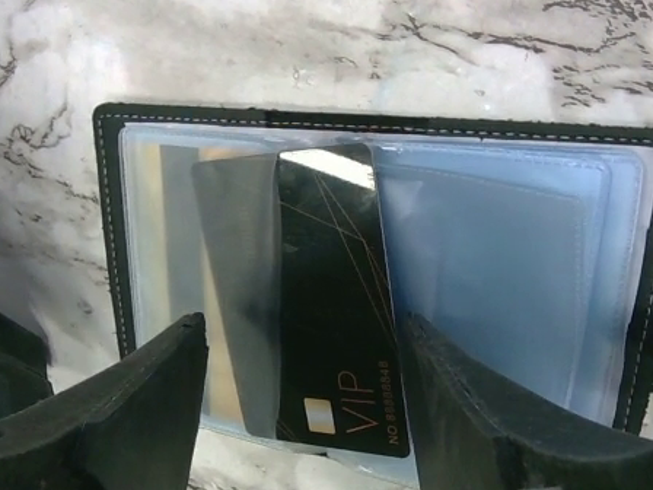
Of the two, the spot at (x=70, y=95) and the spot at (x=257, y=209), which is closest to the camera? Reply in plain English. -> In this photo, of the spot at (x=70, y=95) and the spot at (x=257, y=209), the one closer to the camera is the spot at (x=257, y=209).
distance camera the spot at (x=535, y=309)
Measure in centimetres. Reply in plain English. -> Looking through the camera, the spot at (x=535, y=309) is about 14.0 cm away.
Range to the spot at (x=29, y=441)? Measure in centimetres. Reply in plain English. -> From the viewpoint of this photo, the spot at (x=29, y=441) is 7.0 cm away.
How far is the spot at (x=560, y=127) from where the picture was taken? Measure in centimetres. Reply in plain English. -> Relative to the camera, the spot at (x=560, y=127) sits at a depth of 13.1 cm.
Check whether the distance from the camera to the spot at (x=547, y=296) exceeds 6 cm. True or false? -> True
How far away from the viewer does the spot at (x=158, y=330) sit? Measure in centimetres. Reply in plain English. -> From the viewpoint of this photo, the spot at (x=158, y=330) is 18.2 cm away.
